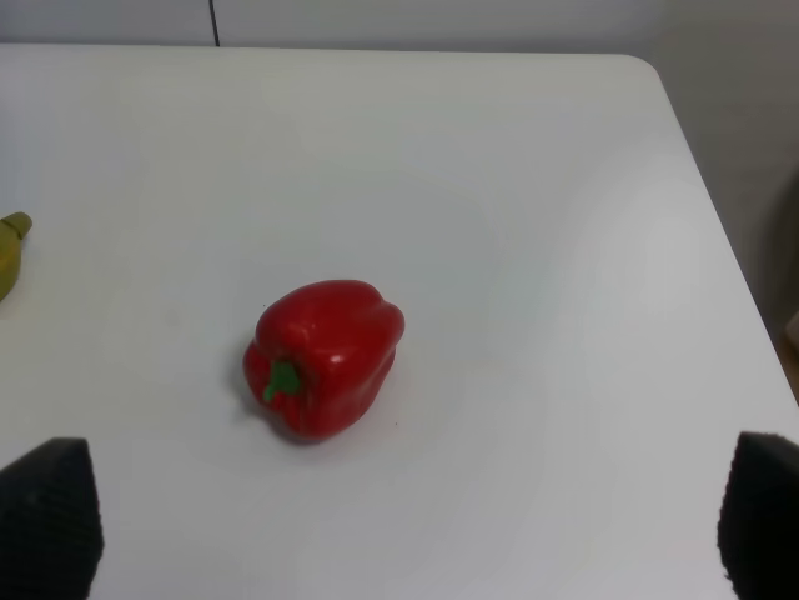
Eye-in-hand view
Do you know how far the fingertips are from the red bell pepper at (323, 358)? ~0.255m.
